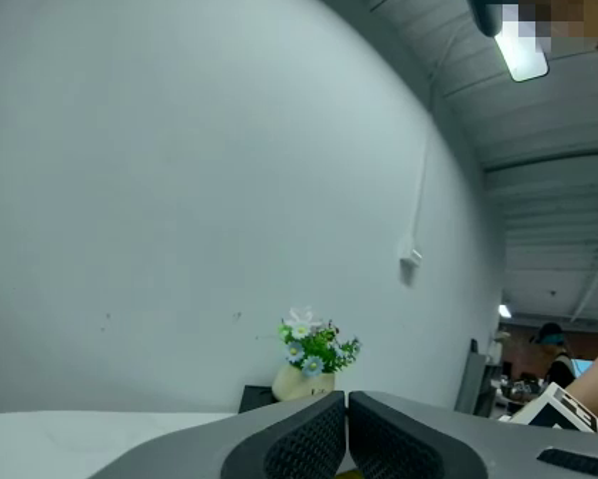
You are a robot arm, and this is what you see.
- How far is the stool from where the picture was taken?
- The camera can't see the stool from here.
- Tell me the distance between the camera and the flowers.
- 31.0 cm
